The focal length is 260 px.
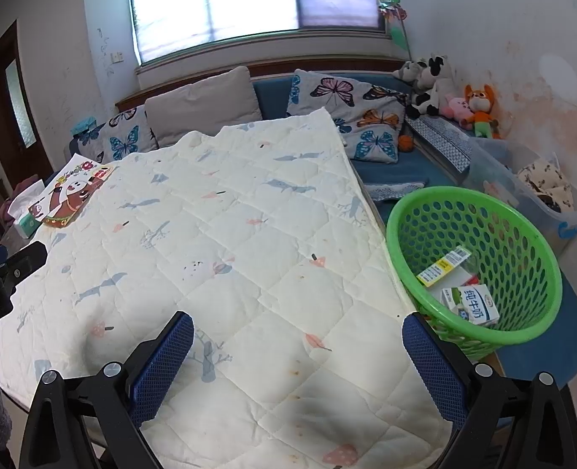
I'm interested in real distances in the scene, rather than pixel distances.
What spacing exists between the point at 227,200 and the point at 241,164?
0.414 feet

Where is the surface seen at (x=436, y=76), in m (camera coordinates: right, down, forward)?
(0.713, -0.783, 0.948)

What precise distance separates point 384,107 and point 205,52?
4.698 feet

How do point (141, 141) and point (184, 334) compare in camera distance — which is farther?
point (141, 141)

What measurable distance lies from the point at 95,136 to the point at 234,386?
5.332 ft

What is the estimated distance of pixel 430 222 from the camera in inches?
14.97

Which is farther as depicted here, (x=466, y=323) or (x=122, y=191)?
(x=122, y=191)

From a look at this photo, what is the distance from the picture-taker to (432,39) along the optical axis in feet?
3.216

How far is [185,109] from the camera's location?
1132 millimetres

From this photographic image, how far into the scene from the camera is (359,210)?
33.7cm

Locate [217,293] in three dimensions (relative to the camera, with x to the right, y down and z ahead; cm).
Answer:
(-7.7, 6.2, 26.6)

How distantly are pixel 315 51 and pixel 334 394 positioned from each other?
209.6cm

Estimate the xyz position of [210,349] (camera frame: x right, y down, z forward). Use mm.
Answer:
(-73, 105, 216)

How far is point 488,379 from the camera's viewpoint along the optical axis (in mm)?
52

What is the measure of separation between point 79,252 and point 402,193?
0.934 metres

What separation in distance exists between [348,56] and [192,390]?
6.273 feet

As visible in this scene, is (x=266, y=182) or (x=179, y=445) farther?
(x=266, y=182)

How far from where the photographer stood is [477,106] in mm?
793

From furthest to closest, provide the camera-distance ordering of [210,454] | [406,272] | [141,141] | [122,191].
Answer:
[141,141] > [122,191] > [406,272] > [210,454]

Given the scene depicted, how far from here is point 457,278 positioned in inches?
14.56

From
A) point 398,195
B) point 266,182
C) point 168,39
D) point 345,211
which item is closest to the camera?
point 345,211

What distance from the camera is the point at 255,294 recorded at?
26.1 centimetres

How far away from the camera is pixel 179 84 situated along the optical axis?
1396 mm
